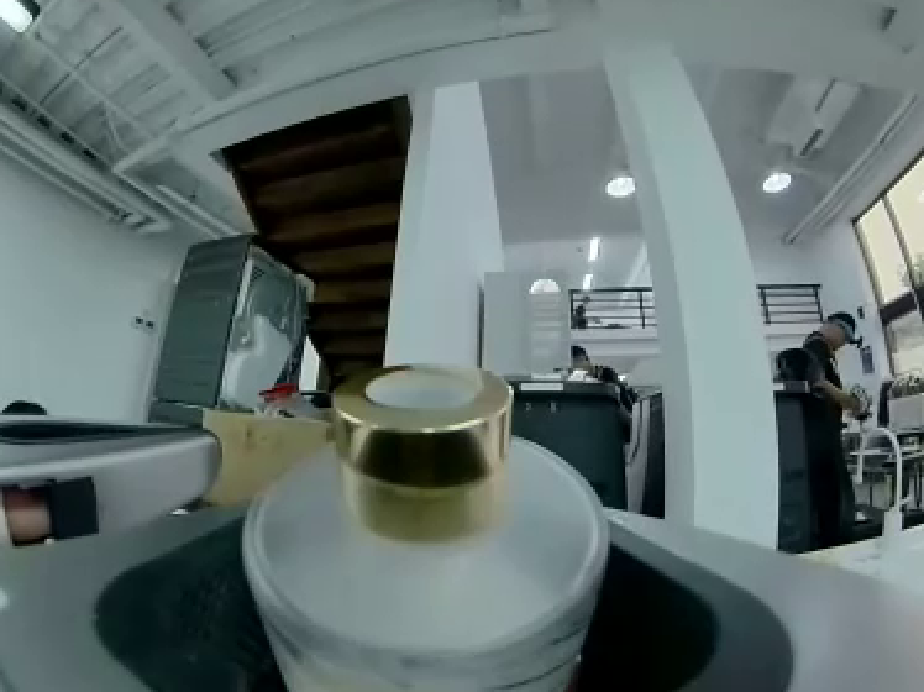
teleop here, will the shiny gold metal cap fit between the pads at 42 millimetres open? (yes/no) -> Yes.
Please tell me the depth of the bottle @ <426, 564> as seen from the camera. Answer in millimetres. -> 55
Tell me how far into the scene the shiny gold metal cap sits, measured from the camera. Answer in millimetres. -> 54
